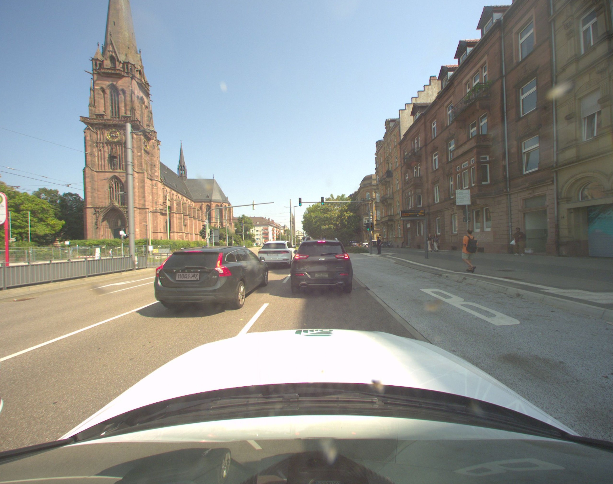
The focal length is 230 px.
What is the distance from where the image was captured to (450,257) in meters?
15.7

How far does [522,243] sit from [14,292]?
80.2ft

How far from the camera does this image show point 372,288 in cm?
747

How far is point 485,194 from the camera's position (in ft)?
54.2

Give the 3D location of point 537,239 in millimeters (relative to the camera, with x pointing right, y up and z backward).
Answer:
(14908, 164, -14631)

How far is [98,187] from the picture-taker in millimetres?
57510

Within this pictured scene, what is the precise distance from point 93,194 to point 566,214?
79.2 metres

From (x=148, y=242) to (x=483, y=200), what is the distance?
54.5 metres

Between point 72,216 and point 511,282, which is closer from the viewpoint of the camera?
point 511,282

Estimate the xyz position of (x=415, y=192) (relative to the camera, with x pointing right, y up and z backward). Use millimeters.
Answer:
(13140, 5855, -27521)

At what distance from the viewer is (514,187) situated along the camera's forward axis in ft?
49.3

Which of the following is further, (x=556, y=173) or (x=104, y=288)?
(x=556, y=173)

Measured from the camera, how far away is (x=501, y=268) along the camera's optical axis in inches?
386

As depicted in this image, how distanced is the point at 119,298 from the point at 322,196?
18806mm

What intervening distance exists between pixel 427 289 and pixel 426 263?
273 inches

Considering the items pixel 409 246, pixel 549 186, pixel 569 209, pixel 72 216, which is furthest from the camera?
pixel 72 216

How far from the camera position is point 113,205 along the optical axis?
5684 centimetres

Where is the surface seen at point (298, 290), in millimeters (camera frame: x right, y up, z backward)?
(-206, -1341, -6442)

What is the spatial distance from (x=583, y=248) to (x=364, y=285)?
13085 mm

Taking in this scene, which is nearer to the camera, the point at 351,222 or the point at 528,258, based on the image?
the point at 528,258

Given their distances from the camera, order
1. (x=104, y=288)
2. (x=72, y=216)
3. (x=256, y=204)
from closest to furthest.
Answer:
(x=104, y=288) → (x=256, y=204) → (x=72, y=216)

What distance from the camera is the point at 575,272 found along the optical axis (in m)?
7.81

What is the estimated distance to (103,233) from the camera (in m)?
57.9
